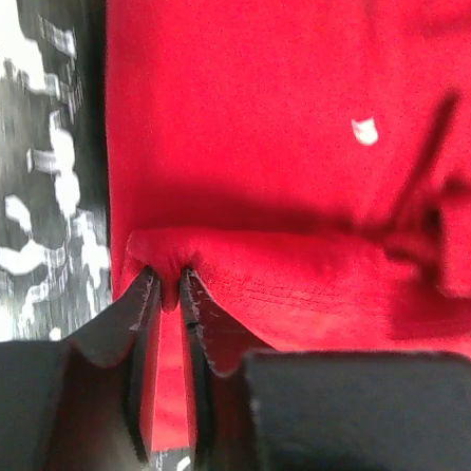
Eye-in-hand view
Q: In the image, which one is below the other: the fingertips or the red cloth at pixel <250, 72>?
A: The fingertips.
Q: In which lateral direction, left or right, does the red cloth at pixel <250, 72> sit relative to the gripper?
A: Right.
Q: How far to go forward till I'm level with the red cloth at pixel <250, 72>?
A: Approximately 4.0 centimetres.
